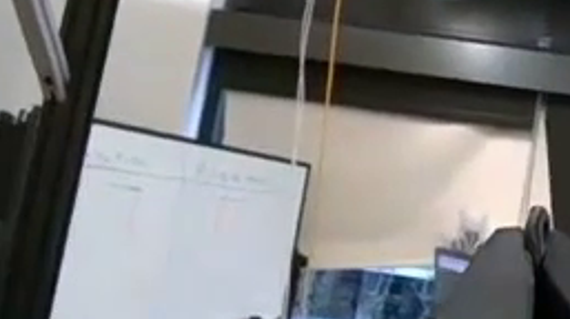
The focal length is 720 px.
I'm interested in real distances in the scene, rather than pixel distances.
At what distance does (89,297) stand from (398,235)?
1366mm

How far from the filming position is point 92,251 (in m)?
2.822

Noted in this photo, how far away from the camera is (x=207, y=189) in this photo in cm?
306.0

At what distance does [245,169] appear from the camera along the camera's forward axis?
10.347 feet

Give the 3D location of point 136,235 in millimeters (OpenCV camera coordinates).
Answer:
(-529, 285, 2902)

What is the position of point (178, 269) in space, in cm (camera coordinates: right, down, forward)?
(-39.2, 42.9, 300.5)

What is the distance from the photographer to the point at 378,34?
3.526 meters

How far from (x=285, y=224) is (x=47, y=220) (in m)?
2.580

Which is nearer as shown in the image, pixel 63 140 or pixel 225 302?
pixel 63 140

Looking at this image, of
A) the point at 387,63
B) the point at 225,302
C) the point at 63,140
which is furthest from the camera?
the point at 387,63

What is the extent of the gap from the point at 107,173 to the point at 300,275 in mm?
1088

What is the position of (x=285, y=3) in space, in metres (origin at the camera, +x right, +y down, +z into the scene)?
(0.014, -0.783, 3.670)

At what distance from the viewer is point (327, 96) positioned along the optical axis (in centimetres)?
358.4

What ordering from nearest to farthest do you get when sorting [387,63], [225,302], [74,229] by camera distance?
[74,229]
[225,302]
[387,63]

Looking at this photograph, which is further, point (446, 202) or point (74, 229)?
point (446, 202)

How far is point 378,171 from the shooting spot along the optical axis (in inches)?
137.47

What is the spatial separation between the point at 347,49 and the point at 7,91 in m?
1.467

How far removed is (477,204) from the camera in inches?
132.11

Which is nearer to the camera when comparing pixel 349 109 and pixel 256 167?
pixel 256 167

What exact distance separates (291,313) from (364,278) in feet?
1.221

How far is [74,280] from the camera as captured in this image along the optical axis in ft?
9.144

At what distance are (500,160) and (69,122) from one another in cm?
290.6

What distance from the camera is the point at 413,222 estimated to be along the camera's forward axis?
3.424 metres
